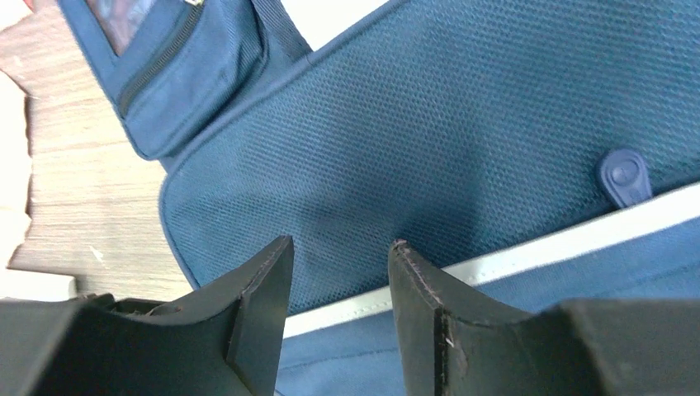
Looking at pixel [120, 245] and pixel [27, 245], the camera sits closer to pixel [120, 245].
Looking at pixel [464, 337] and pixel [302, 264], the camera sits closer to pixel [464, 337].
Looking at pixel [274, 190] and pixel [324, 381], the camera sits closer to pixel [274, 190].
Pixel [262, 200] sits 158mm from the camera.
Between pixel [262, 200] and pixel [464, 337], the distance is 117mm.
